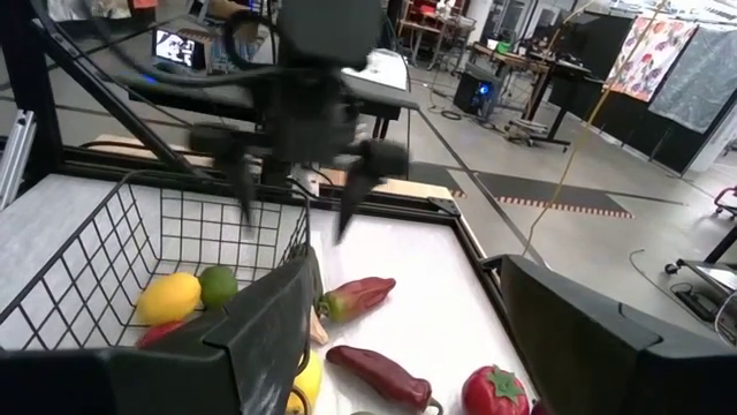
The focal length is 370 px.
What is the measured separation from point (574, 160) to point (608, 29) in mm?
1418

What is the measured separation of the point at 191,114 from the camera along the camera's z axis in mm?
936

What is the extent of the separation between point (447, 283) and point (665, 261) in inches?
116.12

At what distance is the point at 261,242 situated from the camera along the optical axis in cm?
59.6

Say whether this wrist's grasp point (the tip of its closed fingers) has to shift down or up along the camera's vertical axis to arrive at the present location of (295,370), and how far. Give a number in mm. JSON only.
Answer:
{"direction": "down", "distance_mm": 21}

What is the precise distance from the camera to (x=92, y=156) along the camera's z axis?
0.652 meters

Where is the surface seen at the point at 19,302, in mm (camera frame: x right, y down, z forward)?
(-263, 69, 274)

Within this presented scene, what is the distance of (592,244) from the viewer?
8.875ft

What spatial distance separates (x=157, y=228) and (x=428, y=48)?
5772 millimetres

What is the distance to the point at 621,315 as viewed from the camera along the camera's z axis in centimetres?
6.9

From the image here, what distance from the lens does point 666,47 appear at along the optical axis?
15.501 feet

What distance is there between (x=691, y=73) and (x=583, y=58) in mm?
1580

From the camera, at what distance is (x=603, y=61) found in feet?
13.288

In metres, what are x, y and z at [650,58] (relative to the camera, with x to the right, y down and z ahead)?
(3.678, -2.006, 4.902)

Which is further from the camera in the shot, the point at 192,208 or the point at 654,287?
the point at 654,287

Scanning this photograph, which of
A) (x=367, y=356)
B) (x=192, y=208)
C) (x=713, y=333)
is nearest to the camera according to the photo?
(x=367, y=356)

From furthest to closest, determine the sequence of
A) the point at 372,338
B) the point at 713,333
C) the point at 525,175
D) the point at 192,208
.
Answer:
the point at 525,175, the point at 713,333, the point at 192,208, the point at 372,338

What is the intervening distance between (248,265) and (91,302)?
187mm

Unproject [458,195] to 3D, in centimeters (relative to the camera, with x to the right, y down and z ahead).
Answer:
(65.8, -10.7, 286.5)

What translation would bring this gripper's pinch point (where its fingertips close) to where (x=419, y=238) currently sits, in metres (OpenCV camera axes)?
(0.079, 0.036, 0.606)

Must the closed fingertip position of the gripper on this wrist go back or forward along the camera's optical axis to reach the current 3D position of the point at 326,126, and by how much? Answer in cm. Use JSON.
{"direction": "forward", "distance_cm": 15.5}

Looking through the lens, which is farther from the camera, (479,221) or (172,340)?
(479,221)

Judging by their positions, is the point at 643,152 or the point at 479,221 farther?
the point at 643,152

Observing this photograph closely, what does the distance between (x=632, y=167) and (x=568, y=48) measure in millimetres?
1800

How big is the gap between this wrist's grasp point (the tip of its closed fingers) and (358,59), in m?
0.174

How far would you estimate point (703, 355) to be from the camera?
4.9 centimetres

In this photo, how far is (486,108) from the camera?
4.756 m
